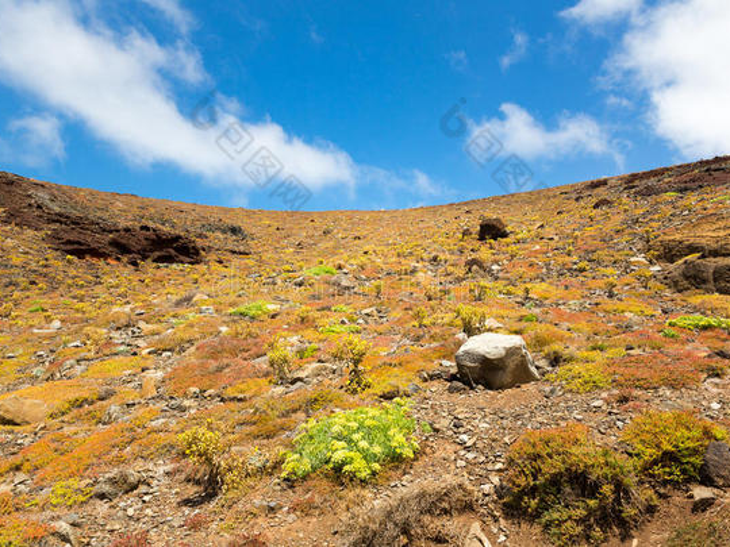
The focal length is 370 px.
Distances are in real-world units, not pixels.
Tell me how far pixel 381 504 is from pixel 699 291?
16.8 m

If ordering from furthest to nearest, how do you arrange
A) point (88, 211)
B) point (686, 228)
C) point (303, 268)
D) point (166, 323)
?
point (88, 211), point (303, 268), point (686, 228), point (166, 323)

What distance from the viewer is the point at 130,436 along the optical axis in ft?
27.6

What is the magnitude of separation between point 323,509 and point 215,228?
45.2 meters

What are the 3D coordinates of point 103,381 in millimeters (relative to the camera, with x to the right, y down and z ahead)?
(-8253, 3413, 11740)

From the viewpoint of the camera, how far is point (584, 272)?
20.4 m

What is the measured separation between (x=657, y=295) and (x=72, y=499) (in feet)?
66.2

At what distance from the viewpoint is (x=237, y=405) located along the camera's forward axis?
9400 millimetres

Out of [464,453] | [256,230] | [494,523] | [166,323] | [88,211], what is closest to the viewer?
[494,523]

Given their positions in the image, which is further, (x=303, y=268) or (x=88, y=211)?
(x=88, y=211)

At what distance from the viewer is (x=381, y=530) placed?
4.83 metres

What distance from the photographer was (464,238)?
33.5 m

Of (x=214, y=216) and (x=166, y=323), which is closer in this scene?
(x=166, y=323)

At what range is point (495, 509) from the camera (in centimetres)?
532

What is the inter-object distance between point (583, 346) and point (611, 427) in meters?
4.66

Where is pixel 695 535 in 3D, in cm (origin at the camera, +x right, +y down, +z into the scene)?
(366, 291, 402)

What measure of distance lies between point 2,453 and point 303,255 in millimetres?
28976

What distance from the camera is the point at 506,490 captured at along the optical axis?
5.48 m

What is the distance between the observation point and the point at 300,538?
5119 mm

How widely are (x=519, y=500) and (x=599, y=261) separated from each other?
20592mm

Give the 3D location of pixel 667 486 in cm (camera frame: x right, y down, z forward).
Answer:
(402, 284, 484)

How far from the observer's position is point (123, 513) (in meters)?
6.12

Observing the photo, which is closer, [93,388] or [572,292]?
[93,388]
